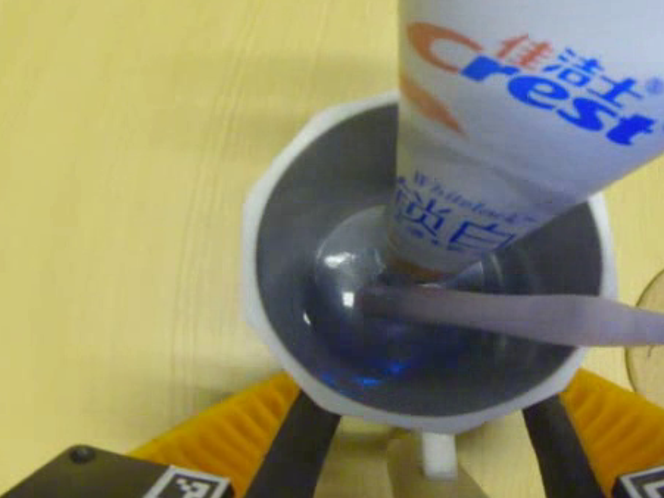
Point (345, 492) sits 184 mm from the camera.
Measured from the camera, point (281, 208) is 109 mm away.
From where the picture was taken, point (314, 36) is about 214 mm away.
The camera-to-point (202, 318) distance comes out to 201 mm.
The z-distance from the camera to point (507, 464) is 187 mm.
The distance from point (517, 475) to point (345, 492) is 78 mm.
